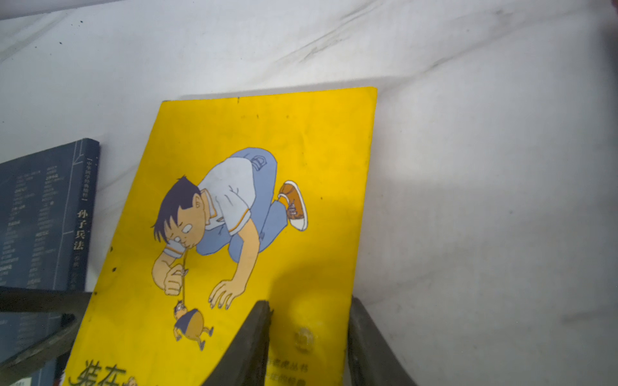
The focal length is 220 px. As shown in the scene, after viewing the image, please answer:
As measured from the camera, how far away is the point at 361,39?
133mm

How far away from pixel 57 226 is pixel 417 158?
0.235 m

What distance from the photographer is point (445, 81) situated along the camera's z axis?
113 mm

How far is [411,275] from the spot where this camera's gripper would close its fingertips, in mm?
51

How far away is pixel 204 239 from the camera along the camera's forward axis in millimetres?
113

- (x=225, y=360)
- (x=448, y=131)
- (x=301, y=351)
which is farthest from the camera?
(x=448, y=131)

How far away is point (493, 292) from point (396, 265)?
37 millimetres

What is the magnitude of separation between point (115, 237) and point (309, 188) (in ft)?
0.399

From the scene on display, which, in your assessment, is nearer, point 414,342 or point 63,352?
point 414,342

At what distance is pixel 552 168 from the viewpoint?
0.093 m

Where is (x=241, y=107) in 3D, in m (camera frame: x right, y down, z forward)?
(-0.037, -0.044, 0.127)

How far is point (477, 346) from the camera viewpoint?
0.283ft

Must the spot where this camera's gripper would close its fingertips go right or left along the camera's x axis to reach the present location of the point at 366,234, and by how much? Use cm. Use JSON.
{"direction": "right", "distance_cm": 3.1}

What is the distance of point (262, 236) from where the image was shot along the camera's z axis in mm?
104

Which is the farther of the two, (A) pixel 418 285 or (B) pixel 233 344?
(A) pixel 418 285

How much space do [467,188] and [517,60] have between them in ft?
0.219

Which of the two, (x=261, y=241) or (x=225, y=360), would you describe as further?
(x=261, y=241)

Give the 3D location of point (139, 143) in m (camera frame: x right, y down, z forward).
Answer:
(-0.127, -0.031, 0.165)

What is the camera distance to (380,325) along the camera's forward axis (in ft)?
0.316

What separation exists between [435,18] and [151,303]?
21.3 cm

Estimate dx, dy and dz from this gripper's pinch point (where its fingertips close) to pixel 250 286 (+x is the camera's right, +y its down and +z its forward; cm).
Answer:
(-2.4, -0.8, 0.5)

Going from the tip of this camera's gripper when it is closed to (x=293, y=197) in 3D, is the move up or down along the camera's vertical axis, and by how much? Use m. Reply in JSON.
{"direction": "up", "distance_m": 0.046}

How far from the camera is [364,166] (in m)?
0.097

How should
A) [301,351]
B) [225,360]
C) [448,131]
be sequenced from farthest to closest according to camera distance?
[448,131], [301,351], [225,360]

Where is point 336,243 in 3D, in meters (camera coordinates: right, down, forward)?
(0.013, 0.023, 0.093)

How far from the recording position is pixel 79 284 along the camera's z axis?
0.143m

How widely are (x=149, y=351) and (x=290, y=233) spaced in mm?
88
